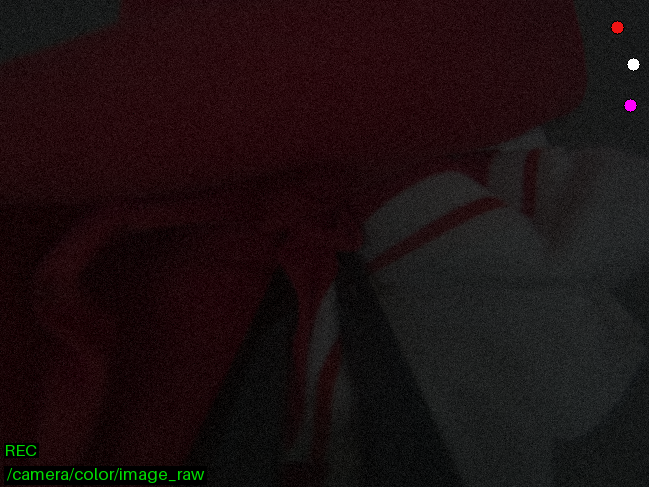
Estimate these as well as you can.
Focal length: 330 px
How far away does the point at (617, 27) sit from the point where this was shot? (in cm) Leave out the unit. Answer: 15.5
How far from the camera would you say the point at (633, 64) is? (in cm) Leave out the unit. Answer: 14.8
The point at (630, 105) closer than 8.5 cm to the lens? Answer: No.
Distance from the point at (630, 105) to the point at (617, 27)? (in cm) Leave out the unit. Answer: 5.0
